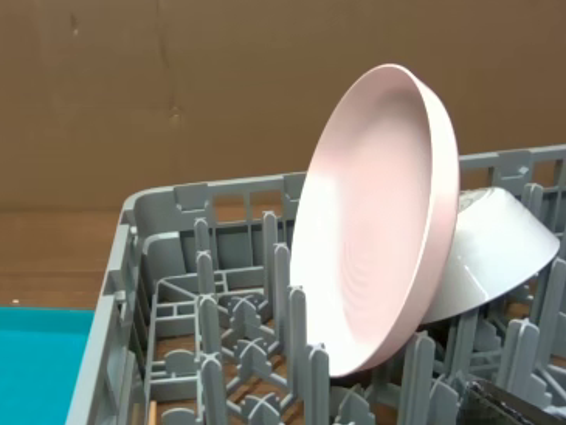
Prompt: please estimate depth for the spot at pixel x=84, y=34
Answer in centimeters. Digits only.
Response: 55.0

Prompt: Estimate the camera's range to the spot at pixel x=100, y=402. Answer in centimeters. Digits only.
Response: 21.8

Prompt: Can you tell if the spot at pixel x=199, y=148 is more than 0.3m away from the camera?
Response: Yes

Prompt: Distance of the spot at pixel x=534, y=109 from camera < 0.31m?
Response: No

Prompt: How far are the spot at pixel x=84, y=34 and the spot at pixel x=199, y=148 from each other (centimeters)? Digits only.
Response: 18.4

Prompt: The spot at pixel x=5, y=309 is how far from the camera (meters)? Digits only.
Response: 0.411

